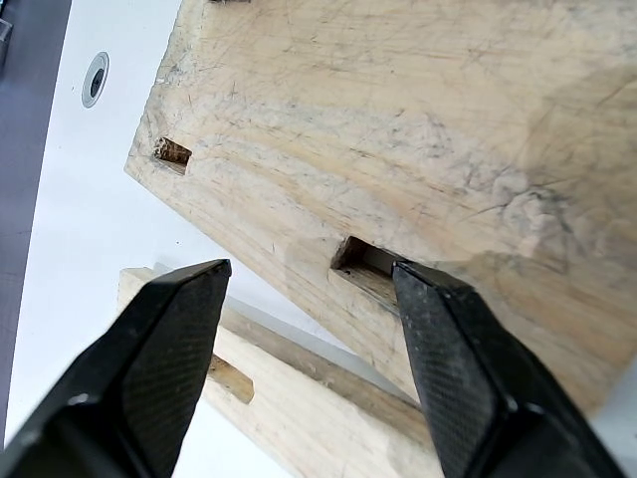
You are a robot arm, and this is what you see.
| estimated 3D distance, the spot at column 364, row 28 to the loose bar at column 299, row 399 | 0.146 metres |
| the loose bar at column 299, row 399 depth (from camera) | 0.121 metres |
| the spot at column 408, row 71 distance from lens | 0.104 metres |
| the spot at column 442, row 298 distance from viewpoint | 0.068 metres |
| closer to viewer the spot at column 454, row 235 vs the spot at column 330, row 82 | the spot at column 454, row 235 |
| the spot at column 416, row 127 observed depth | 0.101 metres |
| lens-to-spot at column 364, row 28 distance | 0.114 metres |
